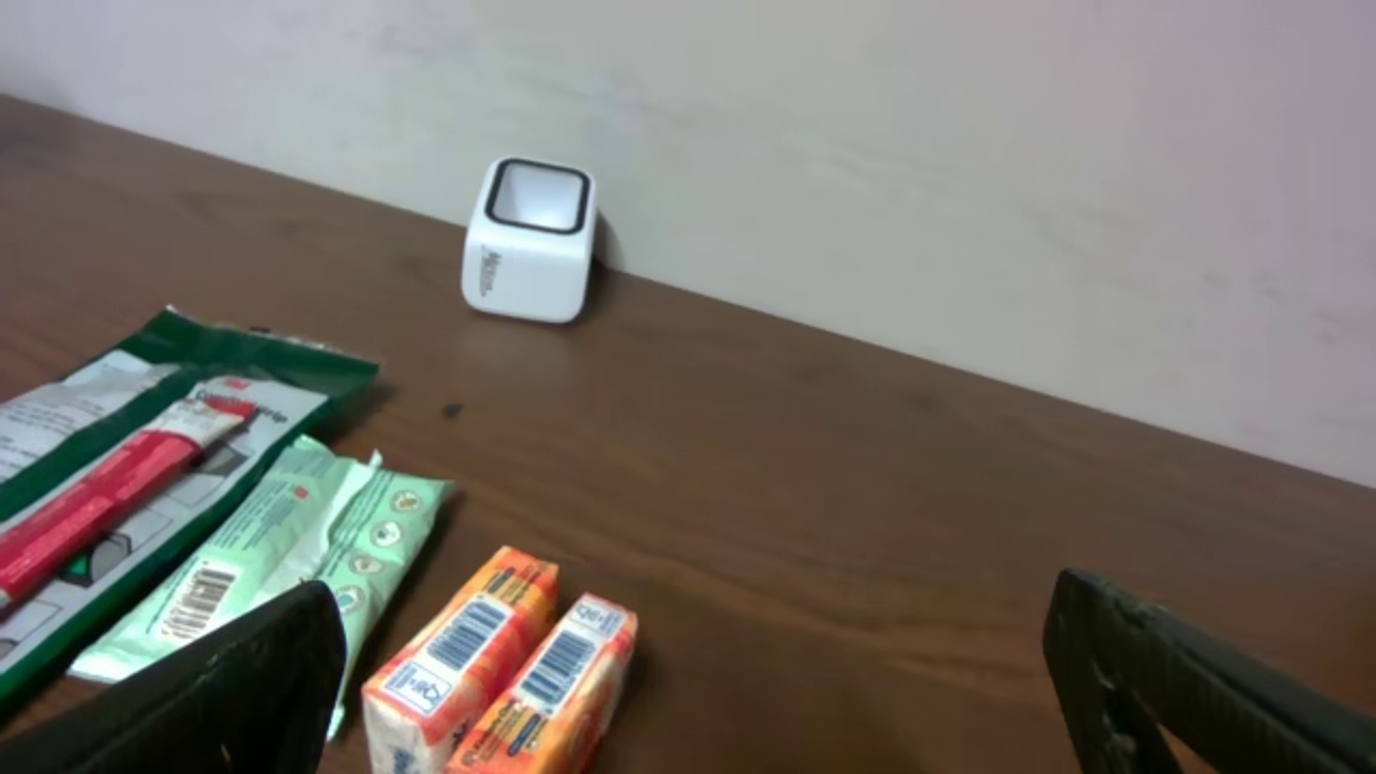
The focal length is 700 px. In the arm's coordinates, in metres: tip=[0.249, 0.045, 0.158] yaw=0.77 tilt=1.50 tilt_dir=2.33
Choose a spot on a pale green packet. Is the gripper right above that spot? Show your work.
Pale green packet: pixel (271, 564)
Where the gripper would land: below the picture
Offset right in the picture ≈ -0.130 m
Offset up in the picture ≈ 0.126 m
Picture right, in the arm's axes = (cos(yaw), sin(yaw)) = (cos(0.77), sin(0.77)) = (0.718, 0.696)
Picture up, in the arm's axes = (-sin(yaw), cos(yaw)) = (-0.696, 0.718)
Move = offset right · picture right + offset up · picture up = -0.130 · (0.718, 0.696) + 0.126 · (-0.696, 0.718) = (-0.181, 0.000) m
New position = tip + move = (0.249, 0.045) + (-0.181, 0.000) = (0.068, 0.045) m
Length of the move = √((-0.181)² + 0.000²) = 0.181 m
Lined up (within 0.02 m)? 0.181 ≥ 0.02, so no
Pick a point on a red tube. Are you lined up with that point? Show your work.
Red tube: pixel (108, 493)
Where the gripper would land: below the picture
Offset right in the picture ≈ -0.203 m
Offset up in the picture ≈ 0.148 m
Picture right, in the arm's axes = (cos(yaw), sin(yaw)) = (cos(0.77), sin(0.77)) = (0.718, 0.696)
Picture up, in the arm's axes = (-sin(yaw), cos(yaw)) = (-0.696, 0.718)
Move = offset right · picture right + offset up · picture up = -0.203 · (0.718, 0.696) + 0.148 · (-0.696, 0.718) = (-0.249, -0.035) m
New position = tip + move = (0.249, 0.045) + (-0.249, -0.035) = (0.000, 0.010) m
Length of the move = √((-0.249)² + (-0.035)²) = 0.251 m
Lined up (within 0.02 m)? 0.251 ≥ 0.02, so no
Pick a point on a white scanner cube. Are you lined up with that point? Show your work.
White scanner cube: pixel (529, 239)
Where the gripper would land: below the picture
Offset right in the picture ≈ -0.093 m
Offset up in the picture ≈ 0.411 m
Picture right, in the arm's axes = (cos(yaw), sin(yaw)) = (cos(0.77), sin(0.77)) = (0.718, 0.696)
Picture up, in the arm's axes = (-sin(yaw), cos(yaw)) = (-0.696, 0.718)
Move = offset right · picture right + offset up · picture up = -0.093 · (0.718, 0.696) + 0.411 · (-0.696, 0.718) = (-0.353, 0.230) m
New position = tip + move = (0.249, 0.045) + (-0.353, 0.230) = (-0.104, 0.275) m
Length of the move = √((-0.353)² + 0.230²) = 0.421 m
Lined up (within 0.02 m)? 0.421 ≥ 0.02, so no
